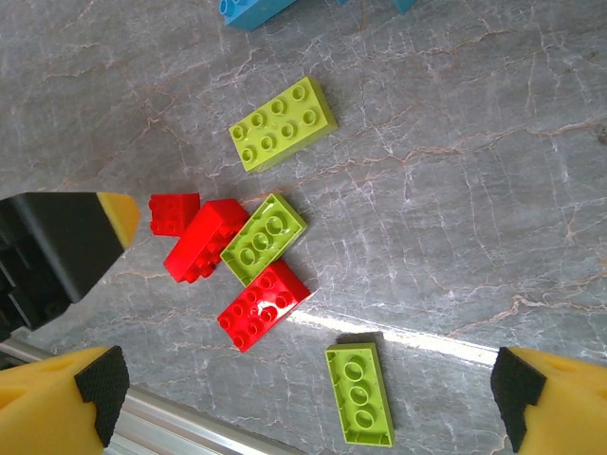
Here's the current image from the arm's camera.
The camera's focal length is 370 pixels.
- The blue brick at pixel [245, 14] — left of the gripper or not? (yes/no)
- yes
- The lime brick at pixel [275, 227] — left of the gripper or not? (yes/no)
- yes
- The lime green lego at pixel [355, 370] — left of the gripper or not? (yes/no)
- no
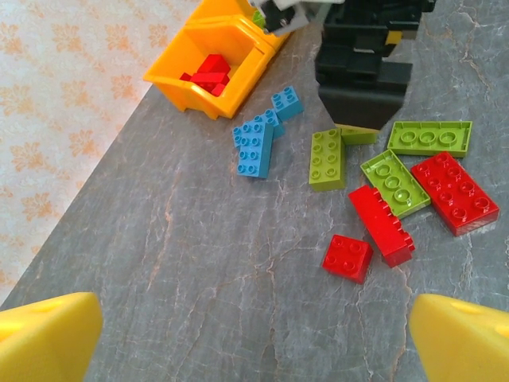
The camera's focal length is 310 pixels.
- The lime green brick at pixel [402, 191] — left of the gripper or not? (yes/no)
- no
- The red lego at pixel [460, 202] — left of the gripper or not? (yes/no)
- no
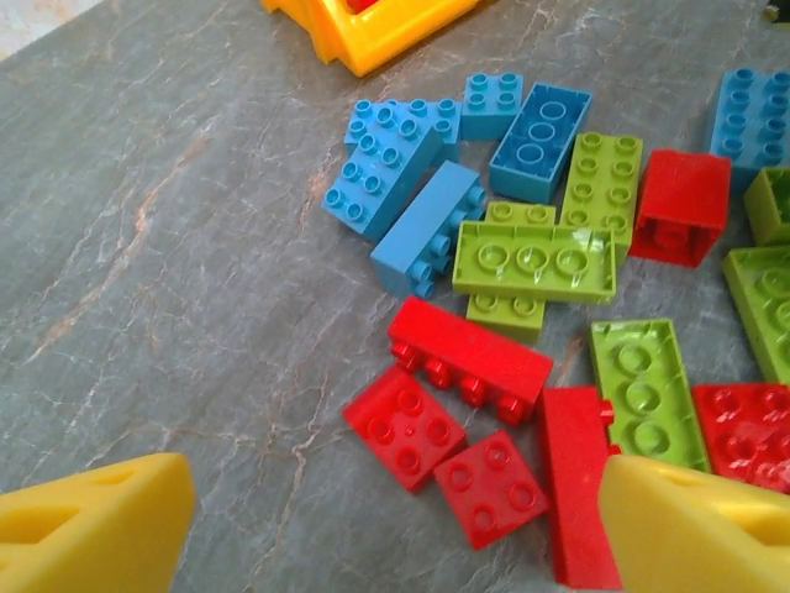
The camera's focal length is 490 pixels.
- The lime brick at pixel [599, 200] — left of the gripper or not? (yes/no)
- no
